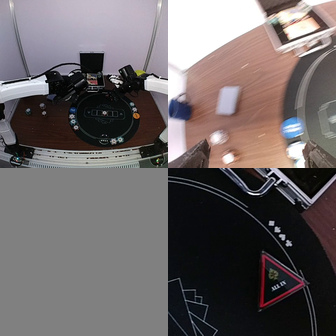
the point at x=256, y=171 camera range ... 28 centimetres
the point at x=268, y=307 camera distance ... 24 centimetres
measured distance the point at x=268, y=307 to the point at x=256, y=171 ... 18 centimetres
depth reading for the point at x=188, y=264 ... 23 centimetres
